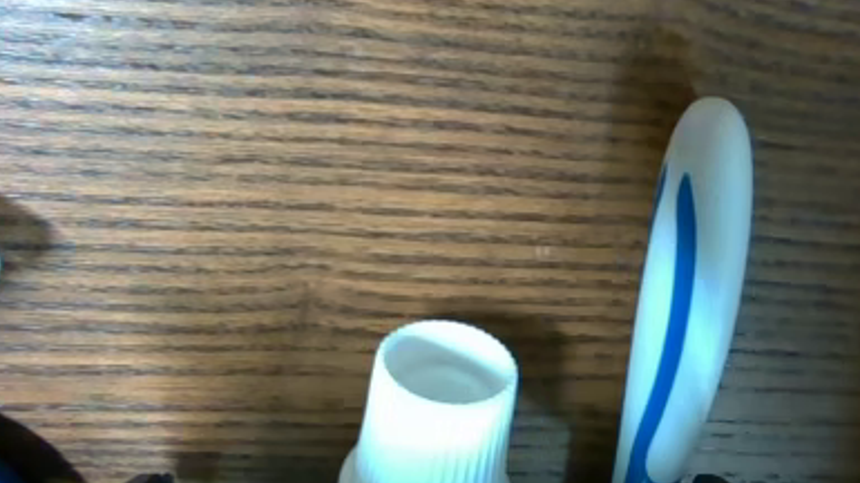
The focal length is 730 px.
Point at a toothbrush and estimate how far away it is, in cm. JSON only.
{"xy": [693, 271], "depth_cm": 8.0}
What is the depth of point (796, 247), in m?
0.094
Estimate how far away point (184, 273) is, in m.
0.088
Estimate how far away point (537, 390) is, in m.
0.101
